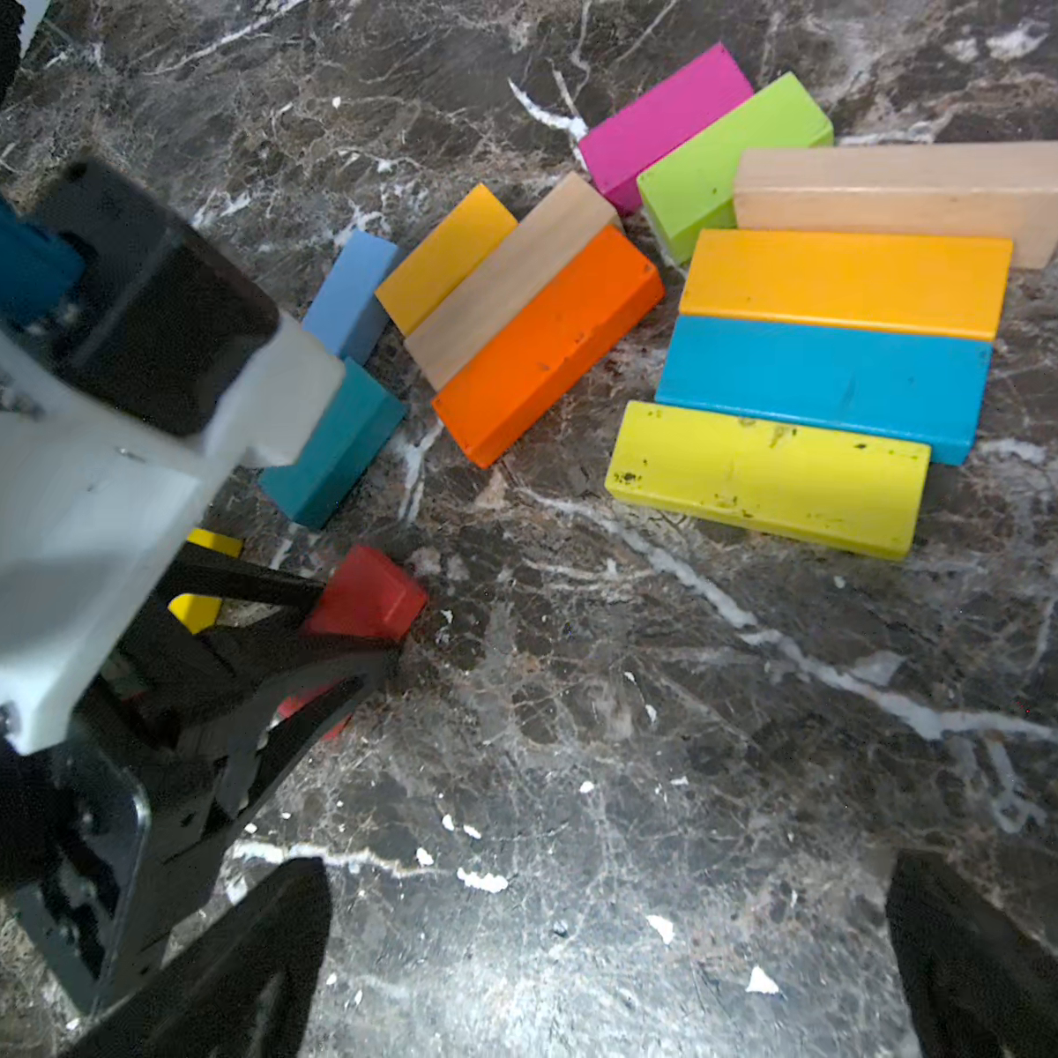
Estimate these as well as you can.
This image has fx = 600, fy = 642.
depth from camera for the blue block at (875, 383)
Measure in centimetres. 16.8 cm.
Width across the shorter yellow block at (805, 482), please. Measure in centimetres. 3.0 cm.
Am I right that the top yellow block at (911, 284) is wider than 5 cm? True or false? False.
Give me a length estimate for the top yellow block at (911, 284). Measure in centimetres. 8.9 cm.
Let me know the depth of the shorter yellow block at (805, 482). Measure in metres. 0.169 m.
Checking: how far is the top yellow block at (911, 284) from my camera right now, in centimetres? 17.1 cm.
